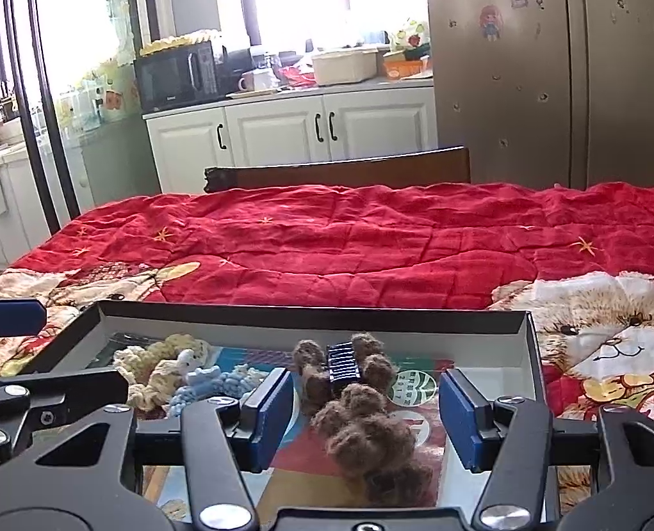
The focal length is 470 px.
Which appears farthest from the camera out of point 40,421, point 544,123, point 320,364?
point 544,123

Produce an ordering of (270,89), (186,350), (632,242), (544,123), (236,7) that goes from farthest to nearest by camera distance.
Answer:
(236,7) > (270,89) > (544,123) > (632,242) > (186,350)

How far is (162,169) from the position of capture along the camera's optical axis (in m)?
2.163

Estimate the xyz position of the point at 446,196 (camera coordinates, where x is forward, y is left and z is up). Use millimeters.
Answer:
(545, -140, 82)

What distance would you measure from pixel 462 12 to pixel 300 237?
39.68 inches

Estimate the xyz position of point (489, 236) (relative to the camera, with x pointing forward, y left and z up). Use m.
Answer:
(0.438, -0.155, 0.028)

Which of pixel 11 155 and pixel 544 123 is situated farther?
pixel 11 155

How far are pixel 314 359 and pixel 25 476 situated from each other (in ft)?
0.669

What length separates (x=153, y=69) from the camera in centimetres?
197.1

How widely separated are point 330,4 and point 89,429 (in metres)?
2.300

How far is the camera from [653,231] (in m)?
0.380

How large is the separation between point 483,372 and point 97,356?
0.279 metres

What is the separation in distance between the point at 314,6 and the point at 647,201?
6.638ft

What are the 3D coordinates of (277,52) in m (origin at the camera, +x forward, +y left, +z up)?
(2.023, 0.238, 0.967)

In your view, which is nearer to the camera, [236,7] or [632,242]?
[632,242]

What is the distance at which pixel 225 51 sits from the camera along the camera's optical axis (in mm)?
1897

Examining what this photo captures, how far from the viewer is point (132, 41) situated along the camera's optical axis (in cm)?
208.6

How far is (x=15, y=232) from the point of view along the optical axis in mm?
2516

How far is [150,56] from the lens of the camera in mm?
1948

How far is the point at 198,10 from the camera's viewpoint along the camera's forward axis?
211.5 cm

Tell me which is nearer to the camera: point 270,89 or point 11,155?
point 270,89

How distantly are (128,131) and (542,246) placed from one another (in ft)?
7.218

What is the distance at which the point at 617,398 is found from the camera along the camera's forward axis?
0.225 meters
